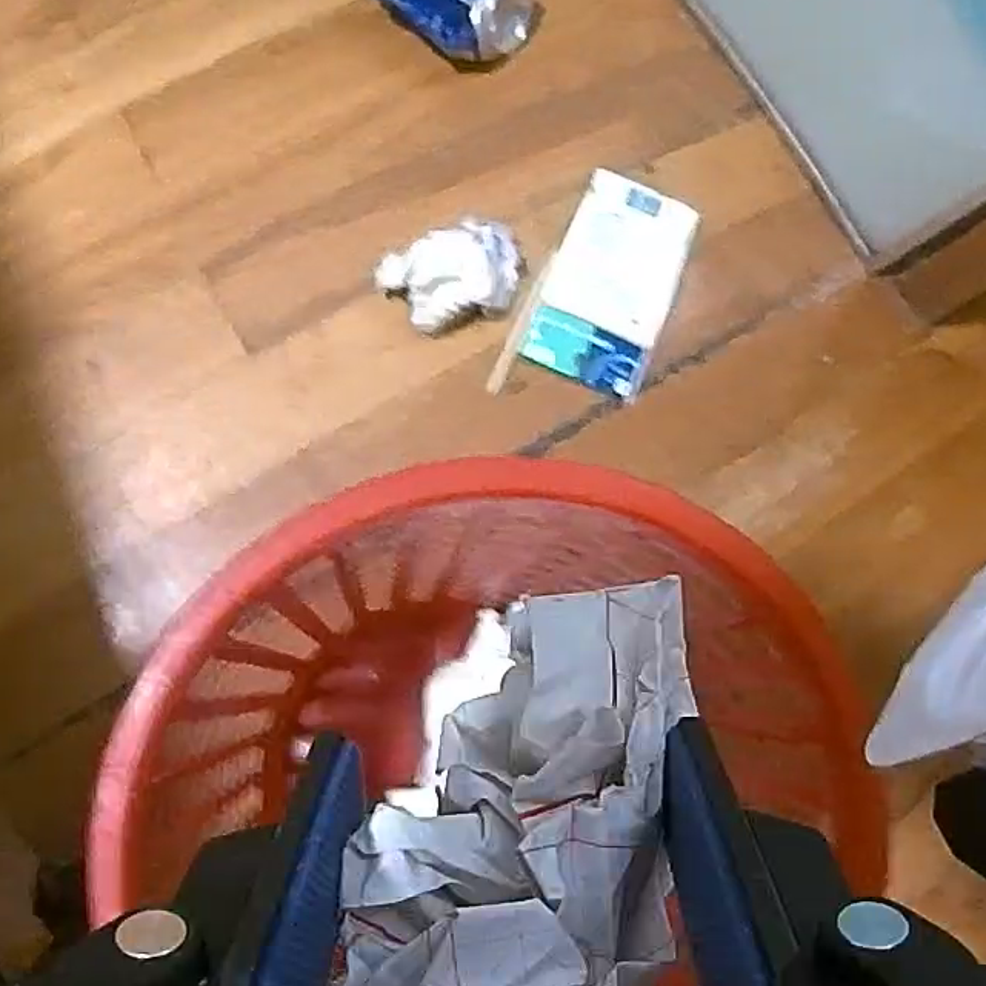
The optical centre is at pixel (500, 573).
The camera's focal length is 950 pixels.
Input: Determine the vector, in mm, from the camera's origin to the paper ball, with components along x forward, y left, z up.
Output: (537, 30, 150)
